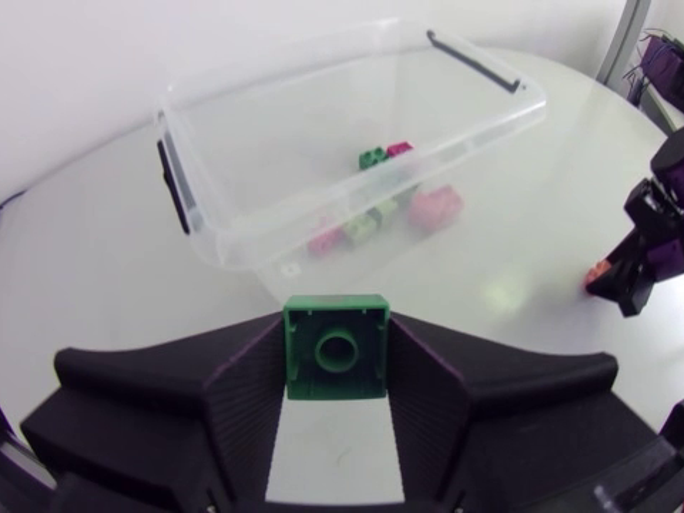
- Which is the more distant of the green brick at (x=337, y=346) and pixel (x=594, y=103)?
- pixel (x=594, y=103)
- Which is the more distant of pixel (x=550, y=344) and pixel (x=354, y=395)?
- pixel (x=550, y=344)
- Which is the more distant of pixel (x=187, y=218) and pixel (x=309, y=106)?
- pixel (x=309, y=106)
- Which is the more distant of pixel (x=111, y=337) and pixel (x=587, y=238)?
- pixel (x=587, y=238)
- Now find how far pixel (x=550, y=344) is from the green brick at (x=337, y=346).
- 291 mm
